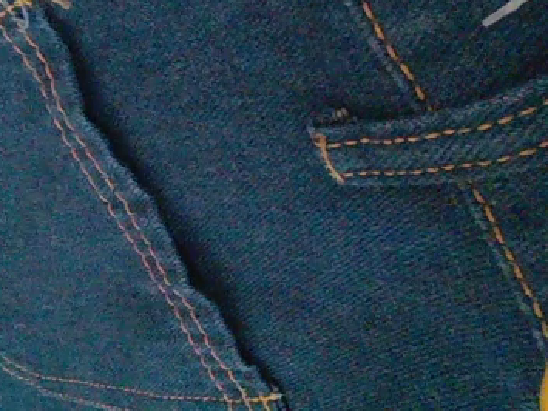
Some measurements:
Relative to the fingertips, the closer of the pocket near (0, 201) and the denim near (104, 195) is the denim.
